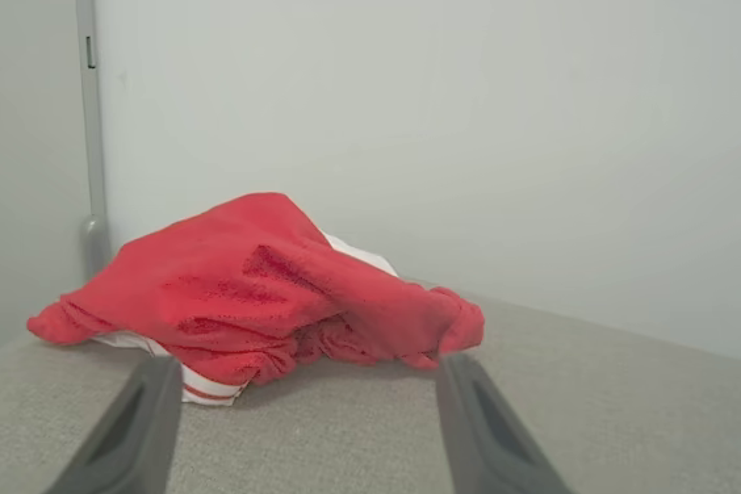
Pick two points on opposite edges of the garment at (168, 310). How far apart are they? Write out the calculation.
Real span ≈ 21.0 cm
Edge pixels: (37, 334), (392, 271)
Span in pixels = √((392 − 37)² + (334 − 271)²) = 361 px
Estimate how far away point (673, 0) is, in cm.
54.6
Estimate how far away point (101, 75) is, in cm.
76.1
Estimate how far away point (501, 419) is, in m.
0.09
